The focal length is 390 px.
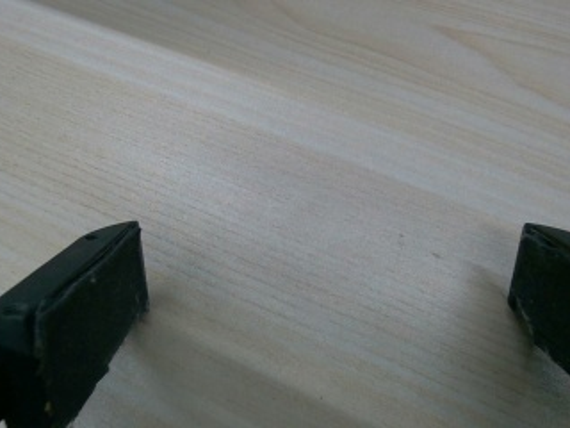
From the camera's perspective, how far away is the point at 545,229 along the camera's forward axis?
0.259 feet

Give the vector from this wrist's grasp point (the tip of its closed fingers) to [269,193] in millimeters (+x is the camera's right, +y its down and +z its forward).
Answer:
(-16, -12, 2)

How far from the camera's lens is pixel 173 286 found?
4.02 inches

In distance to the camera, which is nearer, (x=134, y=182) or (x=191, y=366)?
(x=191, y=366)

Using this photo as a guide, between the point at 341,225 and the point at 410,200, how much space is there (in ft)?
0.074

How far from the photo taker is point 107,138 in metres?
0.123

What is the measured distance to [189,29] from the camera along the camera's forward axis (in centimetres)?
14.6

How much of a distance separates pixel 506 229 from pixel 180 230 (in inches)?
3.64

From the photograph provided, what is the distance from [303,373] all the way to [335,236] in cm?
3.7

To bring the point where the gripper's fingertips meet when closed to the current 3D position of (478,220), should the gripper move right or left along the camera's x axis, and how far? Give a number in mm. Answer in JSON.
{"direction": "right", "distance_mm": 44}

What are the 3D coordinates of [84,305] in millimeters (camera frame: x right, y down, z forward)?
(-34, 15, 65)

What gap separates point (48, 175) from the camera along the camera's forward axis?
0.386 ft

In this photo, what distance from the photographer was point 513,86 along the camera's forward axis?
132mm

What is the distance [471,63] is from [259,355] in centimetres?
12.3

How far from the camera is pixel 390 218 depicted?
0.110 meters

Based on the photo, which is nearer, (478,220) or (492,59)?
(478,220)

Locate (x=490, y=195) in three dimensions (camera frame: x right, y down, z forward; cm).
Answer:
(6.1, -0.6, 11.4)

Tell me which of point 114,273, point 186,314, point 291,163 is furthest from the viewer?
point 291,163

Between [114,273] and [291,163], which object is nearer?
[114,273]

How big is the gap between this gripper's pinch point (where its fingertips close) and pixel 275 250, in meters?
0.016

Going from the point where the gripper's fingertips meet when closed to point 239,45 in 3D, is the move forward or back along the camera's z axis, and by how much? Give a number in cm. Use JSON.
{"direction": "forward", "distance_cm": 3.0}

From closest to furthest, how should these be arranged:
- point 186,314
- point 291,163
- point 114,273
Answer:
point 114,273, point 186,314, point 291,163

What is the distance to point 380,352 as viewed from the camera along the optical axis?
94 mm

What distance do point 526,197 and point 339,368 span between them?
0.075m

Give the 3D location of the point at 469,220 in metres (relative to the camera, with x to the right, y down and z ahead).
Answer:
(0.053, 0.002, 0.110)

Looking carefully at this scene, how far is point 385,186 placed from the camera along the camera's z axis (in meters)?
0.115

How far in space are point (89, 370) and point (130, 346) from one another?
0.029 metres
